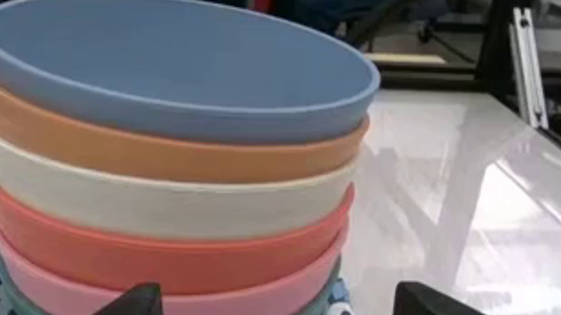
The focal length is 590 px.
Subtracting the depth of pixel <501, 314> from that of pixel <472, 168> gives 7.9in.
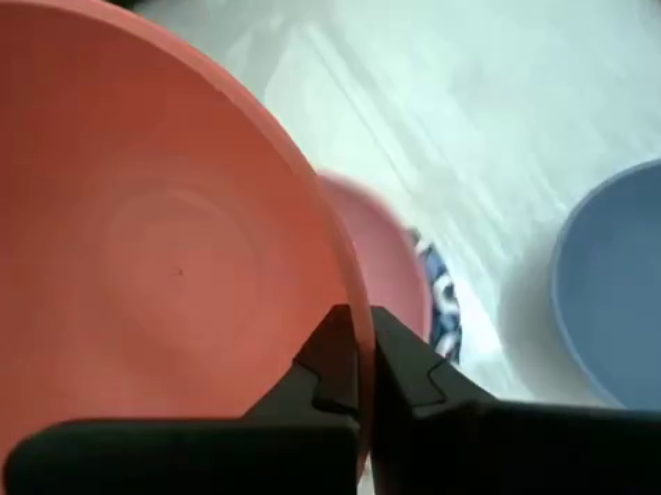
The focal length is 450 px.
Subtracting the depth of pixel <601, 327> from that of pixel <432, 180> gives 3.8in.
